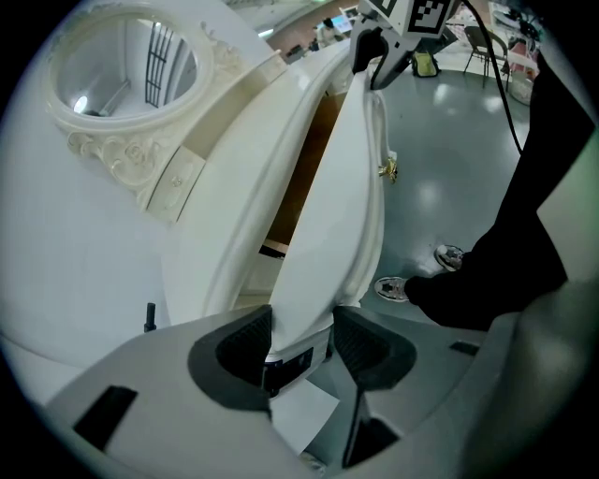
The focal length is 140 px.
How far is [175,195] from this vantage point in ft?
0.82

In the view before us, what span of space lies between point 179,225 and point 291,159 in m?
0.29

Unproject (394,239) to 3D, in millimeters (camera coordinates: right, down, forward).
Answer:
(513, 21, 702)

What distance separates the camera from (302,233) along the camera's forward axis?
9.2 cm

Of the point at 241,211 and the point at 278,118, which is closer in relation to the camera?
the point at 241,211

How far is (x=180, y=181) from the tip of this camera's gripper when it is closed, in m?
0.36

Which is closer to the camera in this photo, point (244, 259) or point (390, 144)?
point (244, 259)

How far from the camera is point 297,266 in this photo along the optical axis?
0.09 meters

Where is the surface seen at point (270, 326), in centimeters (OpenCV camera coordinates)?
(-2.1, 6.2, 8.5)

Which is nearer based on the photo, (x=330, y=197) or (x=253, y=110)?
(x=330, y=197)

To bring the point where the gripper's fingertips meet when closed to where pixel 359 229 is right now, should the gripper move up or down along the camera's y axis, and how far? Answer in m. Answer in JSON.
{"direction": "up", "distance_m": 0.057}

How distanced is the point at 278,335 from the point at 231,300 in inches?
1.95

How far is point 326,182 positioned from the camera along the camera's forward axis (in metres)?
0.09

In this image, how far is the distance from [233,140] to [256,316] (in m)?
0.29

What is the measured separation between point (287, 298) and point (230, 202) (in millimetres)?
96

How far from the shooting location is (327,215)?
0.09 metres

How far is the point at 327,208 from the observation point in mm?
91

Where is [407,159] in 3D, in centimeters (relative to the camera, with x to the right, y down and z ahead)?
(70.6, -51.3, 74.5)

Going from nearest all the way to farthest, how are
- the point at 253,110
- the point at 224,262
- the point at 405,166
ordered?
the point at 224,262 < the point at 253,110 < the point at 405,166

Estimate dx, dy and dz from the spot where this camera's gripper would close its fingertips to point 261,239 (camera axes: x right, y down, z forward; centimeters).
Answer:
(-4.2, -5.1, 0.6)

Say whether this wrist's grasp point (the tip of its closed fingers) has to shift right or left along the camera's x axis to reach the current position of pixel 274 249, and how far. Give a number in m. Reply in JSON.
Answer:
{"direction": "left", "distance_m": 0.038}

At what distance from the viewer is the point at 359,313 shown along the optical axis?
0.07 m

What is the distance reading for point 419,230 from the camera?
2.094ft

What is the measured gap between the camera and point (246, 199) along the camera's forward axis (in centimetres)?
10.4

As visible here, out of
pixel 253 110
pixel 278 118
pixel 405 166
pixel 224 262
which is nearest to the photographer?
pixel 224 262

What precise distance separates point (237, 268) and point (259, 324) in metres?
0.05

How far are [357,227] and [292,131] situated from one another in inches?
4.36
